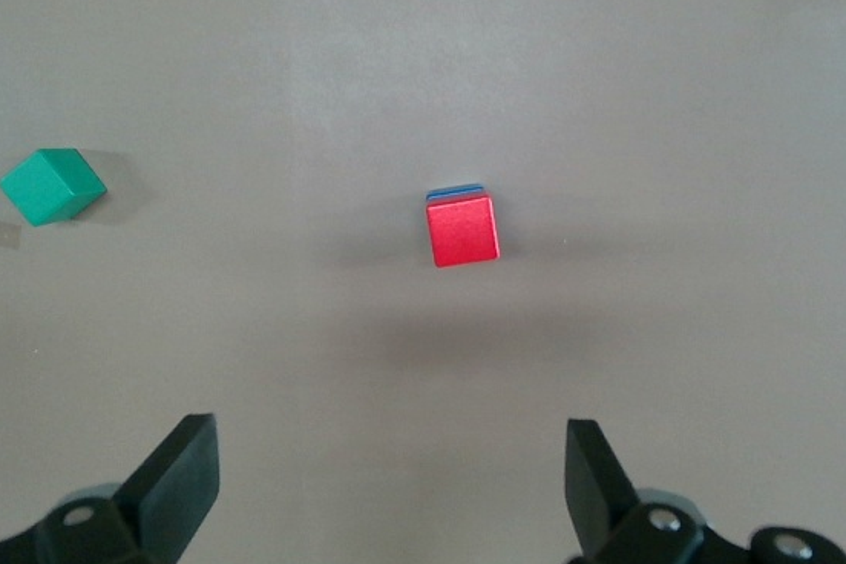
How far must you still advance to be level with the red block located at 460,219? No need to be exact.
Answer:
30cm ahead.
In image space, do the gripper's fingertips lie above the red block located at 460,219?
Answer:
No.
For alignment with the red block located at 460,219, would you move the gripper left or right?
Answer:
That's right.
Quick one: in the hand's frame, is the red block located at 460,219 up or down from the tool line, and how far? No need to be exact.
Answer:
I'd say 2cm up.
